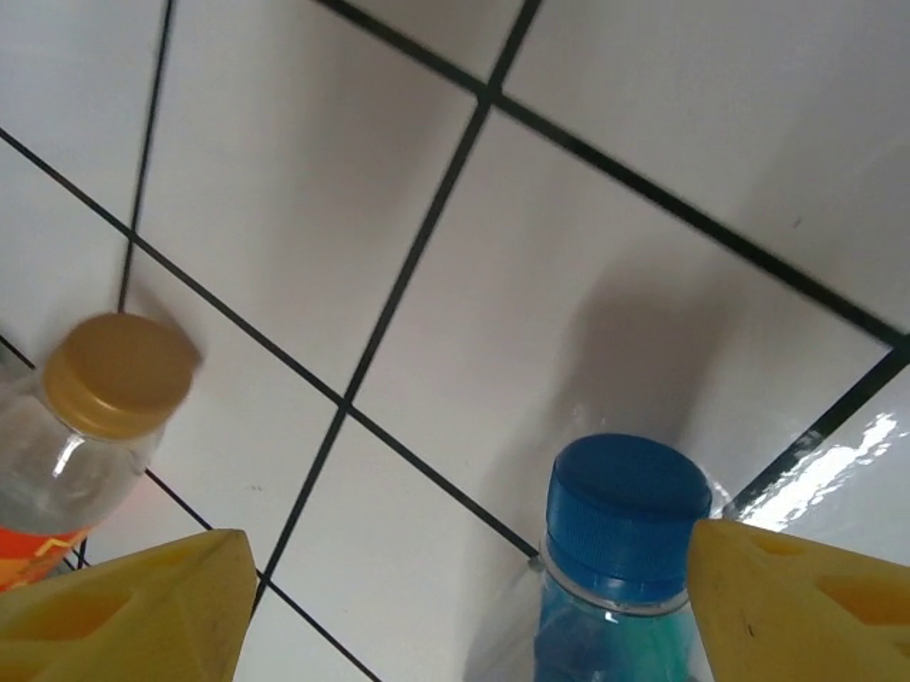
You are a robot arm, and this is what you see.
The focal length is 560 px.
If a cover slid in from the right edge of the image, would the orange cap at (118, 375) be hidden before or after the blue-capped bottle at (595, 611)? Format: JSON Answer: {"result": "after"}
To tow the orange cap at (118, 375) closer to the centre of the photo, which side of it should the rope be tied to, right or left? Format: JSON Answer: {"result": "right"}
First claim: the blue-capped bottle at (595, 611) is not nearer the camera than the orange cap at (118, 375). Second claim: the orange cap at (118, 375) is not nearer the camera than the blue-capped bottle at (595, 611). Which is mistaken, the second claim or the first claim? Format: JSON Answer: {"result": "the first claim"}
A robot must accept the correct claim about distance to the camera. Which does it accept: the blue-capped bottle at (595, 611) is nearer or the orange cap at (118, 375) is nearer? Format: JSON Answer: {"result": "the blue-capped bottle is nearer"}
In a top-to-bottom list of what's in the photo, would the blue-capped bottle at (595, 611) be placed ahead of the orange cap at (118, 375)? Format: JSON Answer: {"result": "no"}
